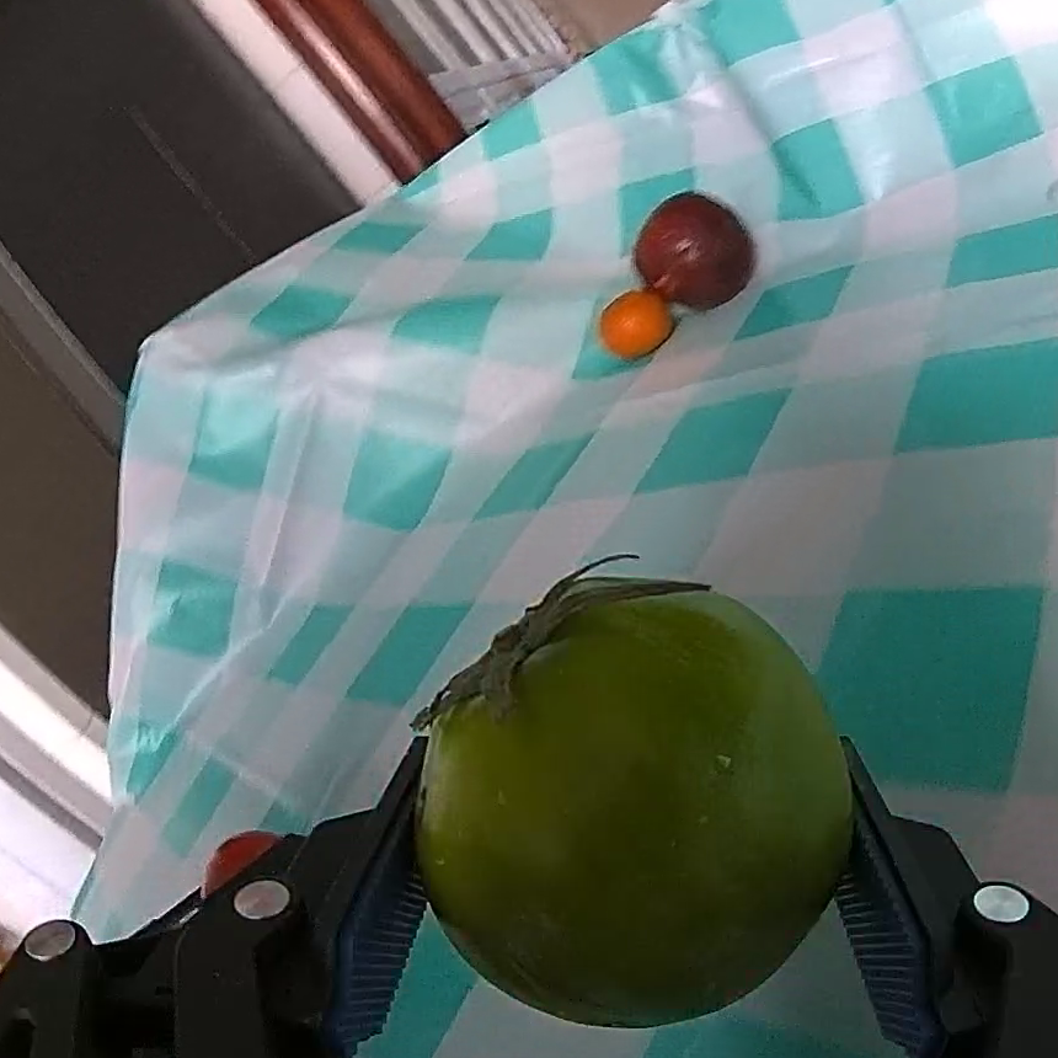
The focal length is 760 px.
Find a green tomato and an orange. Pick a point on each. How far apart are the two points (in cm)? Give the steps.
Green tomato: at (630, 839), depth ≈ 8.2 cm
Orange: at (637, 324), depth ≈ 39.5 cm
Offset in the image plane ≈ 16.1 cm
Depth offset = 39.5 - 8.2 = 31.3 cm
Straight-line distance = √(offset in the image plane² + depth offset²) = √(16.1² + 31.3²) = 35.2 cm
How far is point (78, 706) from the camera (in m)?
1.042
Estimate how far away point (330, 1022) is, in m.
0.061
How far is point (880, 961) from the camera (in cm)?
7.9
